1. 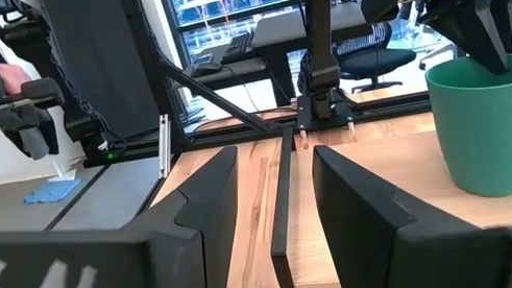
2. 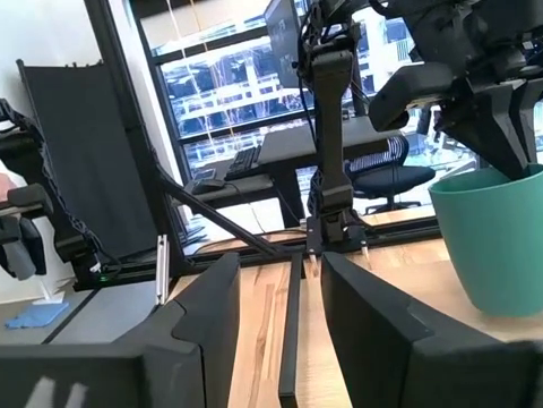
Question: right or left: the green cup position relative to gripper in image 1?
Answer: Right.

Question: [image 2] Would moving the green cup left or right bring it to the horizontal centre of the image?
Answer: Left.

